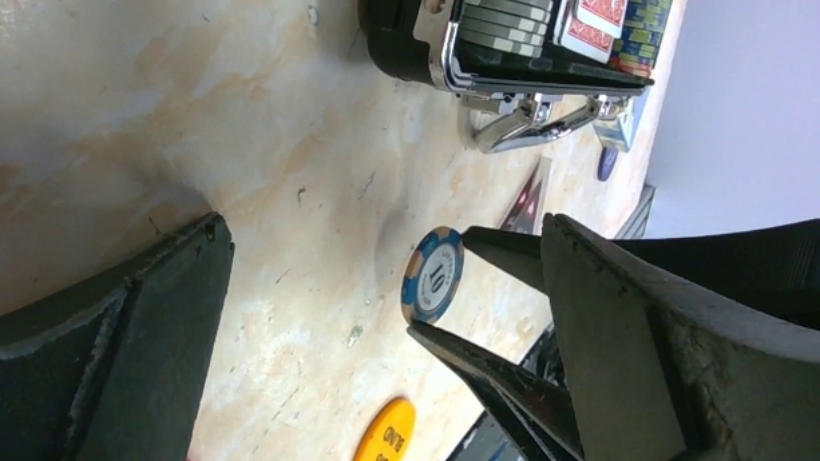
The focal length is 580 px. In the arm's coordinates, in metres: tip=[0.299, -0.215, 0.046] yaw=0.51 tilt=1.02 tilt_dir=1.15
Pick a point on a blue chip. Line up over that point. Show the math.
Blue chip: pixel (435, 266)
Spot straight below the gripper: (283, 192)
Offset right in the picture ≈ 0.057 m
Offset up in the picture ≈ -0.044 m
Picture right, in the arm's axes = (cos(yaw), sin(yaw)) = (cos(0.51), sin(0.51)) = (0.873, 0.488)
Picture up, in the arm's axes = (-sin(yaw), cos(yaw)) = (-0.488, 0.873)
Move = offset right × picture right + offset up × picture up = 0.057 × (0.873, 0.488) + (-0.044) × (-0.488, 0.873) = (0.071, -0.011) m
Goal = tip + move = (0.299, -0.215) + (0.071, -0.011) = (0.370, -0.226) m
Length of the move = √(0.071² + (-0.011)²) = 0.072 m
Lined up already (within 0.02 m)? 0.072 ≥ 0.02, so no
